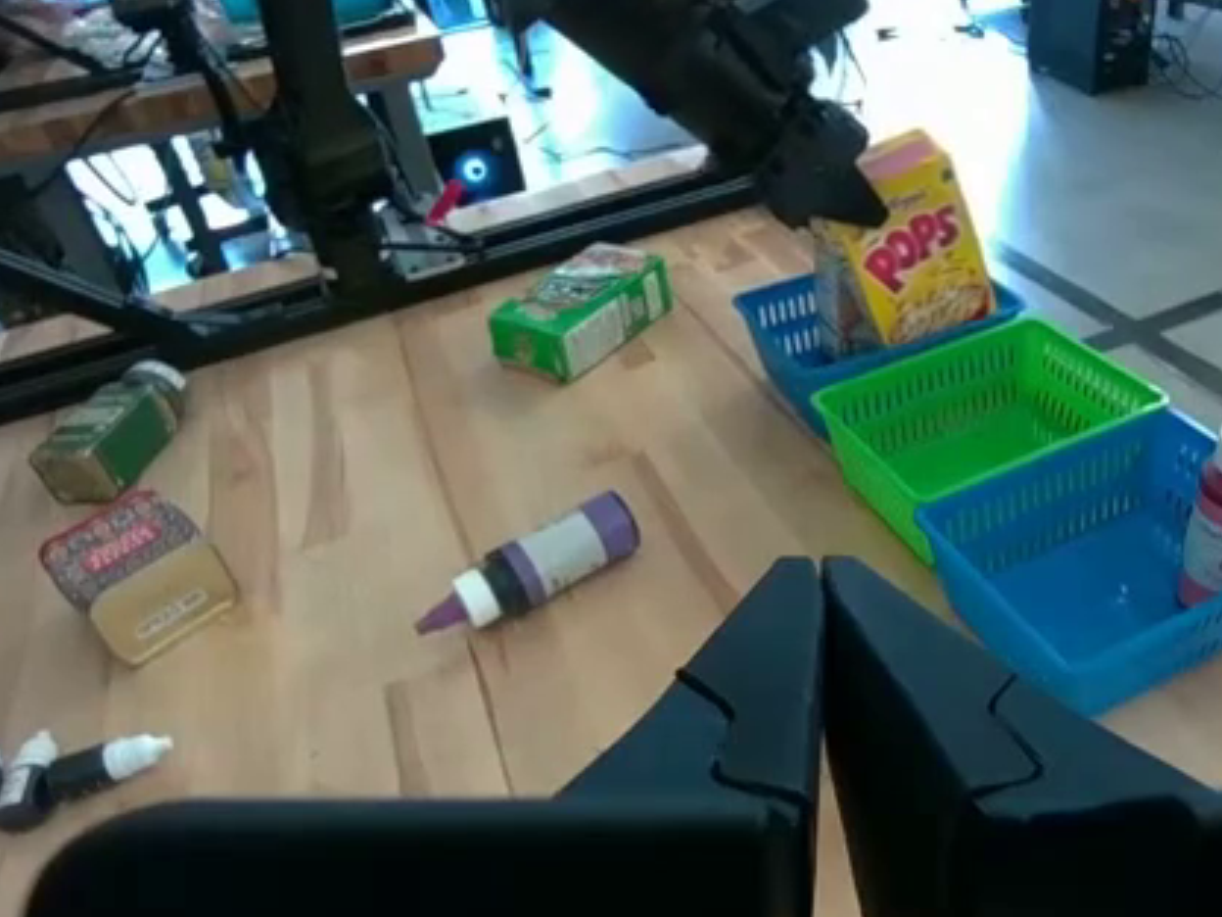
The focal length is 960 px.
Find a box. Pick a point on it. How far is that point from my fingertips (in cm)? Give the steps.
Where the fingertips would meet: pixel (837, 610), depth ≈ 10.9 cm
Box: pixel (594, 301), depth ≈ 67.2 cm
Forward = object depth - fingertip depth = 67.2 - 10.9 = 56.3 cm
Right of the fingertips ≈ -11.5 cm
Down from the fingertips ≈ -12.0 cm
Straight-line distance = sqrt(forward^2 + right^2 + down^2) = sqrt(56.3^2 + (-11.5)^2 + (-12.0)^2) = 58.7 cm
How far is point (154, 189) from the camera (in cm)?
274.2
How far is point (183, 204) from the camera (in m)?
2.650
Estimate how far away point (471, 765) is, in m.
0.421
